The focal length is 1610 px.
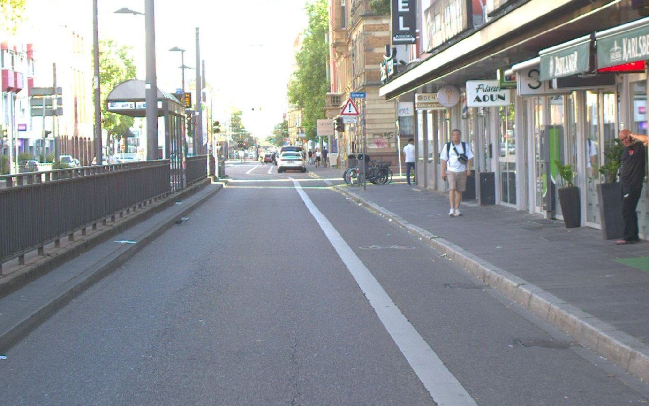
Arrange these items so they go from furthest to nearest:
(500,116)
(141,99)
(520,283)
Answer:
1. (141,99)
2. (500,116)
3. (520,283)

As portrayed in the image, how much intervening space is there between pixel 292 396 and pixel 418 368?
146cm

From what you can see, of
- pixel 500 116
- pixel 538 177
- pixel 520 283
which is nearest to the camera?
pixel 520 283

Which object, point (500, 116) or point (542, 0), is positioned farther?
point (500, 116)

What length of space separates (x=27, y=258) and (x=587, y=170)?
42.9 ft

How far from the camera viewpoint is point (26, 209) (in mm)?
16518

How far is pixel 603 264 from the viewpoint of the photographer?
60.1 feet

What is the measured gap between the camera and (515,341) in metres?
12.8

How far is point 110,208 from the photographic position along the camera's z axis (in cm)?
2431

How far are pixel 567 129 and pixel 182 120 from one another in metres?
15.6

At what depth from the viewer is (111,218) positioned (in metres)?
24.9

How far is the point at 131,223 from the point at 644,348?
15315 mm

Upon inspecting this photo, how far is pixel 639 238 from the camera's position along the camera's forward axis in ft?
71.3

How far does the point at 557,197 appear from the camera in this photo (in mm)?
30138

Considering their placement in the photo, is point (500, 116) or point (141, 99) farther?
point (141, 99)

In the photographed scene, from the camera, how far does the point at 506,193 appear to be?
1432 inches

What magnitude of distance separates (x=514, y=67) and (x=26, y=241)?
16484 millimetres

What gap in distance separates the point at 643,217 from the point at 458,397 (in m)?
12.5

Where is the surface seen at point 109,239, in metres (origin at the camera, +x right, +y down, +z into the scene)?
(-3.05, 0.52, 22.71)

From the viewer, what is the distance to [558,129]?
96.1 ft

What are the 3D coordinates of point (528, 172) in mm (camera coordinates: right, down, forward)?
(4596, -676, 36435)

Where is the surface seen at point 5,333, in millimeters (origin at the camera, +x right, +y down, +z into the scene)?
(-2330, 947, 11699)

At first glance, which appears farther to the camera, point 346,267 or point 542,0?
point 542,0
